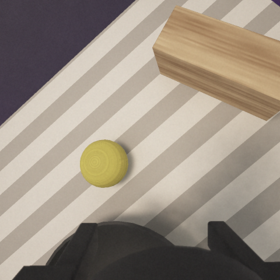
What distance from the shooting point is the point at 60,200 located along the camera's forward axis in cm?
31.0

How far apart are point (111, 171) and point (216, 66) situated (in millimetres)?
150

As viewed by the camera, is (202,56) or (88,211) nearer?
(202,56)

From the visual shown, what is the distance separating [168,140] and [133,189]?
0.246 feet

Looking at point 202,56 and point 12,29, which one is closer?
point 202,56

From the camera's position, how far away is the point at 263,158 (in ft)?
0.864

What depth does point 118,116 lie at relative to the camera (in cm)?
31.1

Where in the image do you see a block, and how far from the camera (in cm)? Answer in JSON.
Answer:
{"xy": [230, 62], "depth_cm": 22.1}

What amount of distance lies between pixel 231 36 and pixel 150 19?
14.0 cm

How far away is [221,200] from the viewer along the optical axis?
10.48 inches

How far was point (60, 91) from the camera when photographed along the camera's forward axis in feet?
1.106

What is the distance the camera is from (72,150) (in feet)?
1.043

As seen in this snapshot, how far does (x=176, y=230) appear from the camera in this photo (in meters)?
0.272

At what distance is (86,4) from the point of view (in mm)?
545

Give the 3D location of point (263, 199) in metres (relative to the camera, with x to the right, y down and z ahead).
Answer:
(0.137, 0.066, 0.257)

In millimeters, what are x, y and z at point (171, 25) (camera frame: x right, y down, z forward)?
(32, -119, 241)

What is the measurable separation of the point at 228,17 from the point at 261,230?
261mm

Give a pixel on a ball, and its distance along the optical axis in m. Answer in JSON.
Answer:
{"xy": [103, 163], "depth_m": 0.247}
